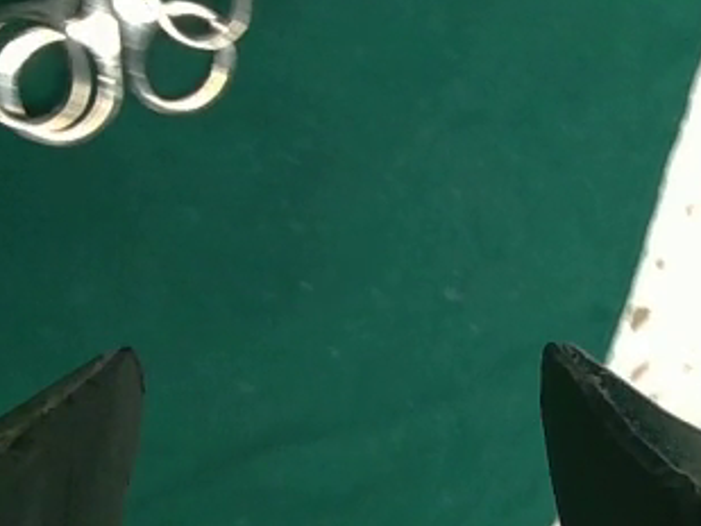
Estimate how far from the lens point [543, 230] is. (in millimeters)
335 mm
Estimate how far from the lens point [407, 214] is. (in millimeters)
286 mm
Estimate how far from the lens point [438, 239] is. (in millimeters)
301 mm
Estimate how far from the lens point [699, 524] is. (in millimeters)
79 mm
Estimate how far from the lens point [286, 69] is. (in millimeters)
234 mm
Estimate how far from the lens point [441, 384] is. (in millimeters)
339 mm
